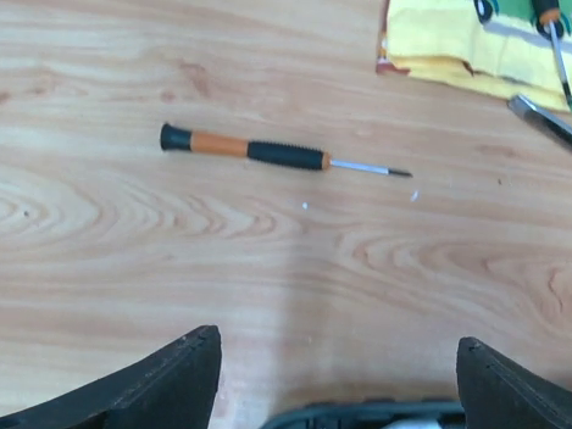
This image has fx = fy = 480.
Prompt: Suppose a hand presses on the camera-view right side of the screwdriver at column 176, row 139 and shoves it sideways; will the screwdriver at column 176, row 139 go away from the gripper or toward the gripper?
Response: away from the gripper

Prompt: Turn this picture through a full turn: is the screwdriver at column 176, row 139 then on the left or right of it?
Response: left

